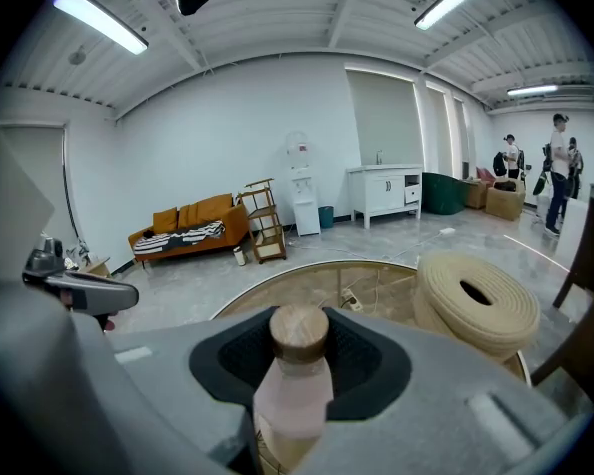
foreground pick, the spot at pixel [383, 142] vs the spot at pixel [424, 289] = the spot at pixel [424, 289]
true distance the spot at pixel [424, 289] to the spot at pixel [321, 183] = 2.06 m
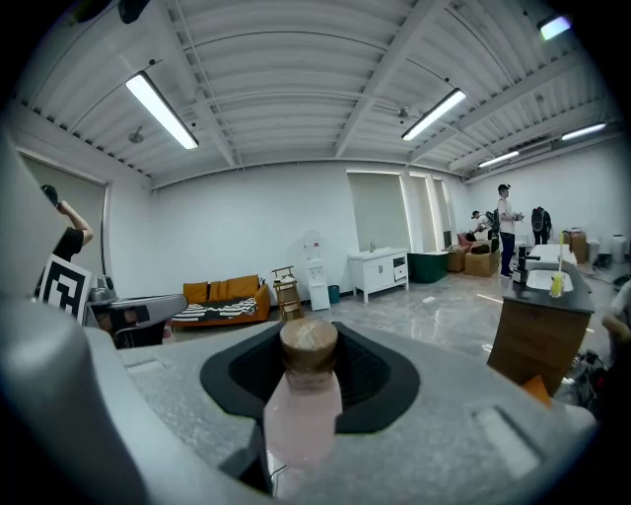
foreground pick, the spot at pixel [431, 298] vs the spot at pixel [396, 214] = the spot at pixel [431, 298]
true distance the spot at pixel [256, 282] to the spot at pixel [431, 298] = 2.80 m
